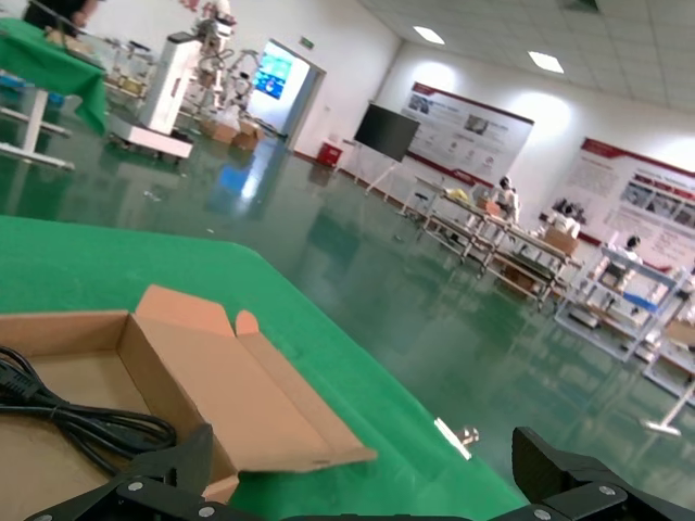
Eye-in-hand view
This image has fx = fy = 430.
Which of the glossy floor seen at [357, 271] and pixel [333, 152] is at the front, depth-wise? I'd say the glossy floor seen at [357, 271].
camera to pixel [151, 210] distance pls It's 9.8 feet away.
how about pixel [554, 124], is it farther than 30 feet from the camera No
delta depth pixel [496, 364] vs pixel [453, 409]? Approximately 2.2 feet.
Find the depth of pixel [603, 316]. Maybe 13.7 feet.
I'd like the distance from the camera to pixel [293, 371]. 2.0 feet.
